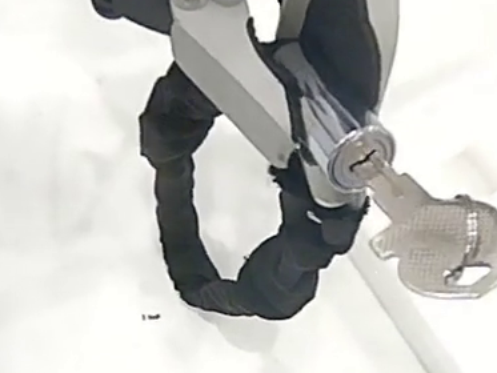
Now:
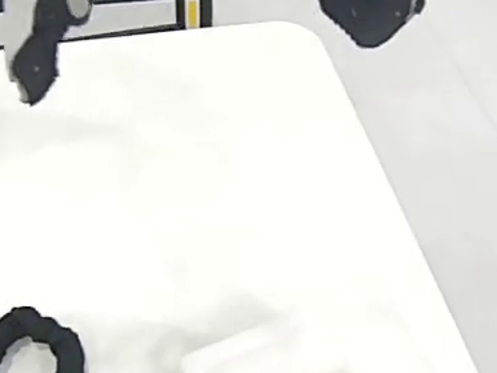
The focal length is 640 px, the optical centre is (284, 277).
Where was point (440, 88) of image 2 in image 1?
out of view
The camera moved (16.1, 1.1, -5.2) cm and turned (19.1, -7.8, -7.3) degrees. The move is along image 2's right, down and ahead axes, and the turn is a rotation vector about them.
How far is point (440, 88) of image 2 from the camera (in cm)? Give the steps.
Match in image 1: out of view, so can't triangulate
Depth by eye ≈ 165.9 cm
